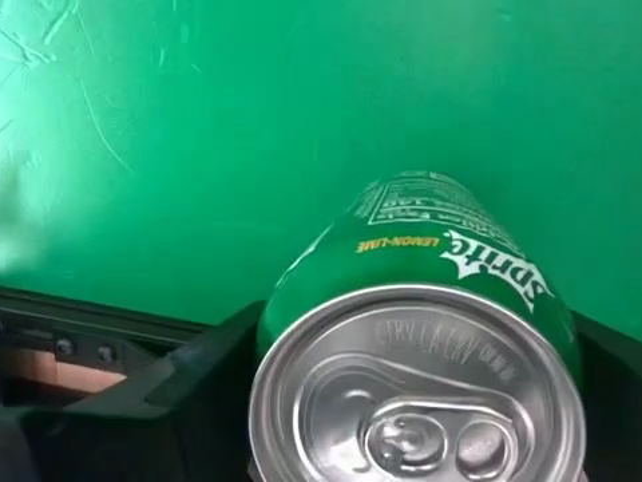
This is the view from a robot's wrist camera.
Q: closer one? the green table at column 202, row 159 / the green can at column 419, row 362
A: The green can.
Q: Estimate the distance between the camera and point column 298, row 344.
A: 71 mm.
Q: What's the z-distance of point column 359, row 115 from the camera?
A: 175 mm.
Q: How far does the camera sit from point column 185, row 168?
A: 195 mm.
Q: Distance of point column 504, row 141 from the lens?
A: 167 mm.
Q: Let me know the depth of point column 155, row 181.
A: 199 mm.
